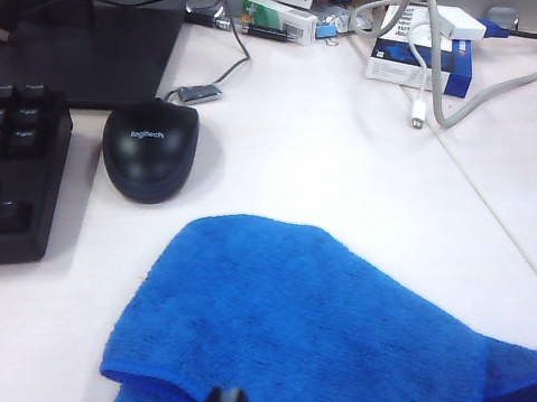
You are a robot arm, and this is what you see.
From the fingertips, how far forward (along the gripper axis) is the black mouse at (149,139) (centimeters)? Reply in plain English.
Ignoring sideways offset, the black mouse at (149,139) is ahead of the fingertips along the gripper's pointing direction by 23.3 cm.
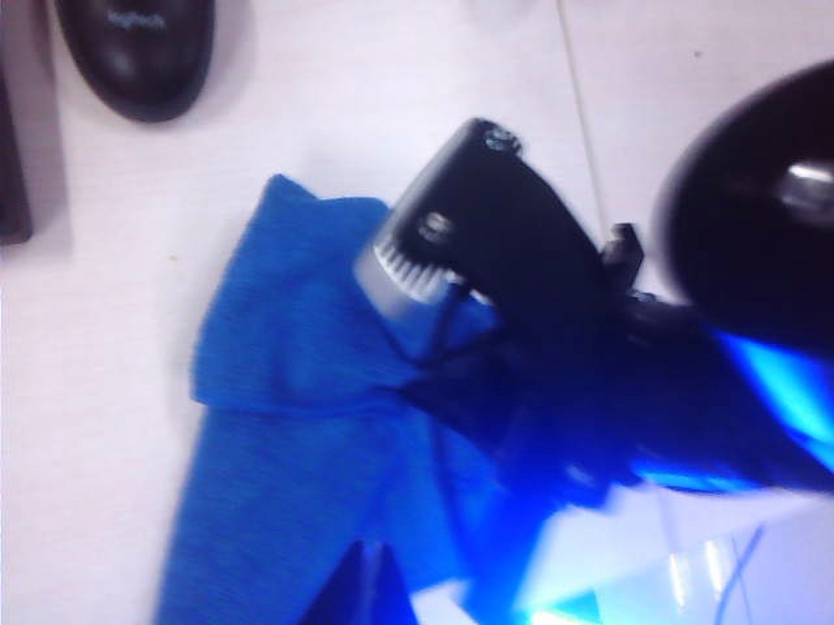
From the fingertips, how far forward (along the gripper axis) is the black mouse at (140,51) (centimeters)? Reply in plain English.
Ignoring sideways offset, the black mouse at (140,51) is ahead of the fingertips along the gripper's pointing direction by 19.7 cm.
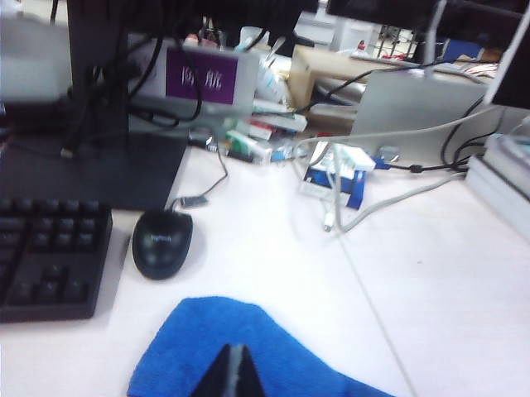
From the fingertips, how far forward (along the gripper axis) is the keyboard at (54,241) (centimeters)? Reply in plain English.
Ignoring sideways offset, the keyboard at (54,241) is ahead of the fingertips along the gripper's pointing direction by 23.3 cm.
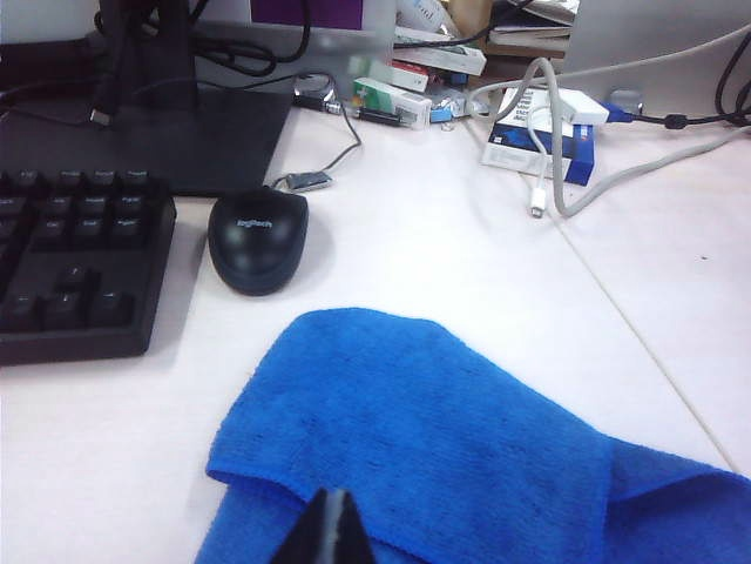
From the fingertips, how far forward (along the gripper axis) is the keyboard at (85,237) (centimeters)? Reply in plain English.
Ignoring sideways offset, the keyboard at (85,237) is ahead of the fingertips along the gripper's pointing direction by 20.5 cm.
